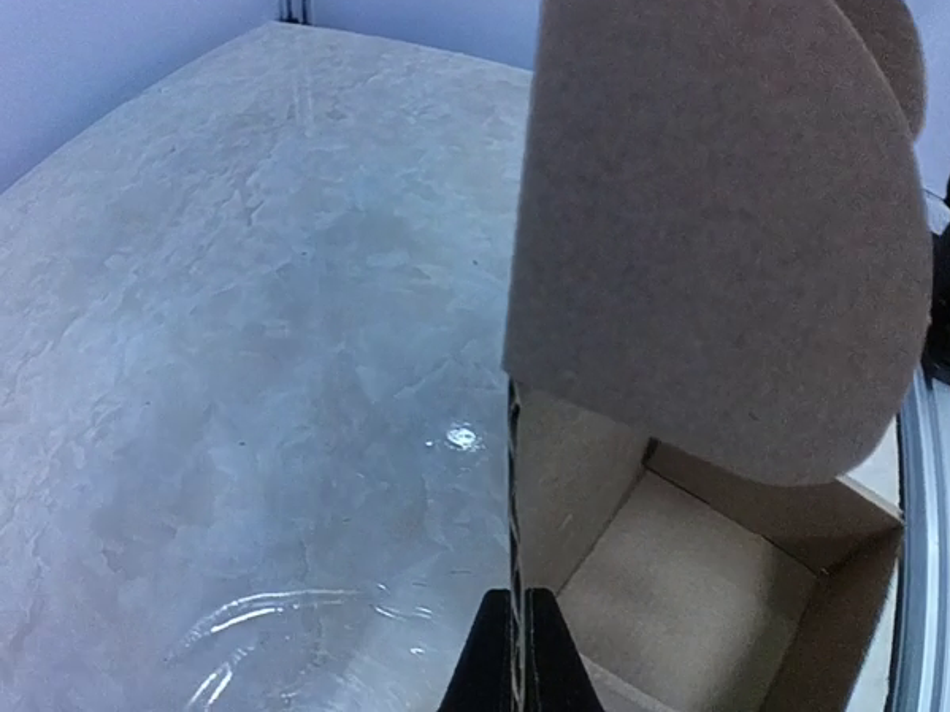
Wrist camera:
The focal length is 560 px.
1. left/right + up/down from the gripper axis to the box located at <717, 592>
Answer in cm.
Right: 8.6 centimetres, down: 10.2 centimetres.
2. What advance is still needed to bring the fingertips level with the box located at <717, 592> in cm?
7.5 centimetres.
